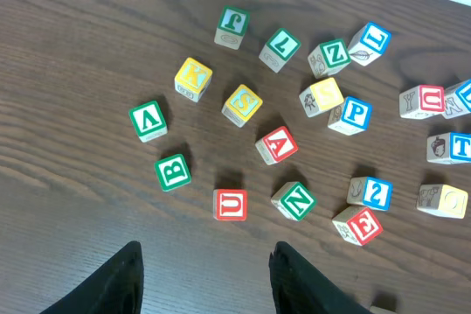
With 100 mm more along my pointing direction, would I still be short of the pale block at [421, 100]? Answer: Yep
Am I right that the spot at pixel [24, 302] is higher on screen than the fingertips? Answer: Nope
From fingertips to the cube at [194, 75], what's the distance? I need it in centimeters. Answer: 23.2 cm
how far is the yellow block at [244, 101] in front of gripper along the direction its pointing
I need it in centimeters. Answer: 22.0 cm
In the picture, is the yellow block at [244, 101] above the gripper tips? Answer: Yep
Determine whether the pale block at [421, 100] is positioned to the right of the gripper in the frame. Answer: Yep
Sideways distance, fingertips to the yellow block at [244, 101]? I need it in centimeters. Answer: 4.1 cm right
